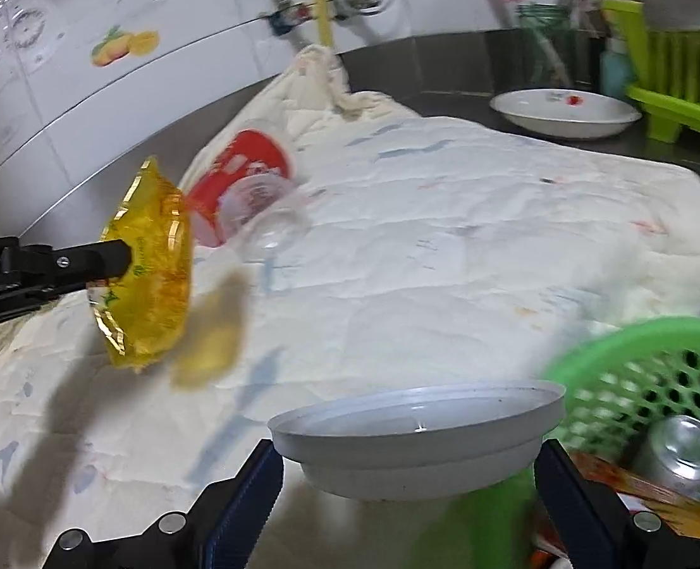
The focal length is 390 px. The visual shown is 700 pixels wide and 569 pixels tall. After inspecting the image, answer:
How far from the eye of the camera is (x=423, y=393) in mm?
151

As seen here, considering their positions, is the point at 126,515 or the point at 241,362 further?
the point at 241,362

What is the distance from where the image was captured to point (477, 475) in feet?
0.248

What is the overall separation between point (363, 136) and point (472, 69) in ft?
0.918

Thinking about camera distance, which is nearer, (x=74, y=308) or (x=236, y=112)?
(x=74, y=308)

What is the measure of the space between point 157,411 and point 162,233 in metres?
0.106

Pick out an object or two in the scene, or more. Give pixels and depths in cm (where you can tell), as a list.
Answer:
- white plastic lid (417, 425)
- can (682, 451): 17.8 cm
- wrapper (152, 279): 17.9 cm

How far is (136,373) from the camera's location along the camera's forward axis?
245 mm

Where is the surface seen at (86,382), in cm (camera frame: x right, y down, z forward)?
(-22.2, 6.9, 26.1)

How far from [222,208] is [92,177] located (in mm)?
285

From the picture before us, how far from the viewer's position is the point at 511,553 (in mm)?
132

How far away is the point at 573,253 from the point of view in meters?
0.205

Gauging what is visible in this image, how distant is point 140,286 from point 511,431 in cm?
17.7

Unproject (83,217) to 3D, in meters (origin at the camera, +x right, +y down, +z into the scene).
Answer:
(-0.375, -0.107, 0.448)

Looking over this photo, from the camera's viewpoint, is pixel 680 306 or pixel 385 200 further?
pixel 385 200

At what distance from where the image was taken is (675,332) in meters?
0.186

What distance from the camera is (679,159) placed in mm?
290

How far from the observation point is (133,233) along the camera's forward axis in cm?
17.9
